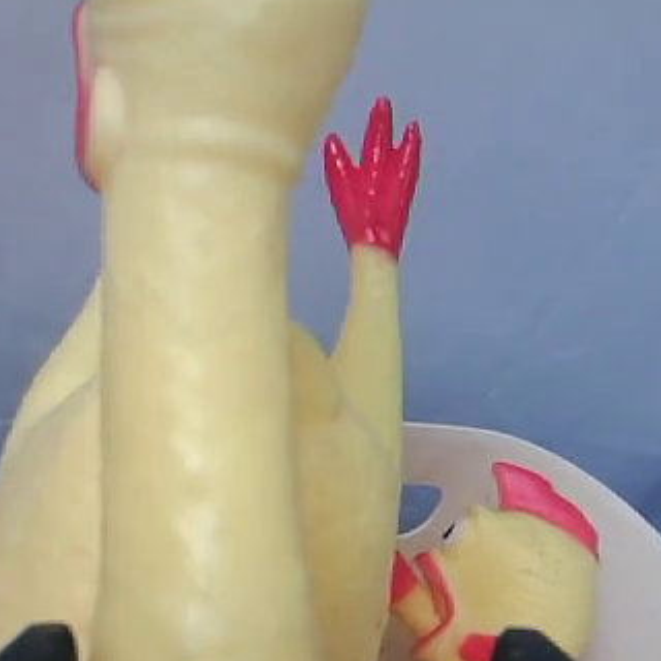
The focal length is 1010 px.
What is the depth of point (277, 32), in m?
0.127
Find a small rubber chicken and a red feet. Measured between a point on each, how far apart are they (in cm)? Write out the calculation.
Small rubber chicken: pixel (517, 562), depth ≈ 32.2 cm
Red feet: pixel (370, 191), depth ≈ 27.6 cm
Difference in the image plane ≈ 11.8 cm
Depth difference = 32.2 - 27.6 = 4.6 cm
Straight-line distance = √(difference in the image plane² + depth difference²) = √(11.8² + 4.6²) = 12.7 cm
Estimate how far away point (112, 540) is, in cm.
13.1
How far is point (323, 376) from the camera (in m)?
0.186
